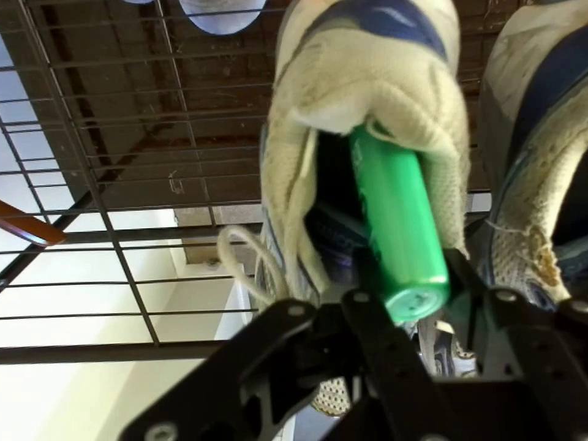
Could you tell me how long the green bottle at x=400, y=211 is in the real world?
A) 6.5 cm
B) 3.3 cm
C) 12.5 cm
A) 6.5 cm

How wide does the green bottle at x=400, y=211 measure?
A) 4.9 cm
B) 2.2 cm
B) 2.2 cm

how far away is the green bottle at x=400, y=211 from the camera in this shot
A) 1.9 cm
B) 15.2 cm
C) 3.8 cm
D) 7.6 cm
B) 15.2 cm

